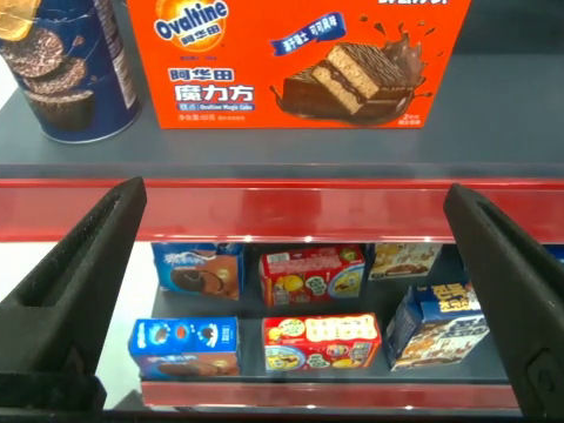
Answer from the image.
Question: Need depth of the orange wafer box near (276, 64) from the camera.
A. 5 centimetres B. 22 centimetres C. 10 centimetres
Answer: B

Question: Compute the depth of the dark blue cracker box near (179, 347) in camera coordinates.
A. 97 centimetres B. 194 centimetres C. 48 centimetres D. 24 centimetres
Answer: C

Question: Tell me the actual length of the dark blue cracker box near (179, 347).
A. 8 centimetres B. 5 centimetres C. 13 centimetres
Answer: C

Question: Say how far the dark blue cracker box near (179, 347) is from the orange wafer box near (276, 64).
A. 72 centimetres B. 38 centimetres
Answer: B

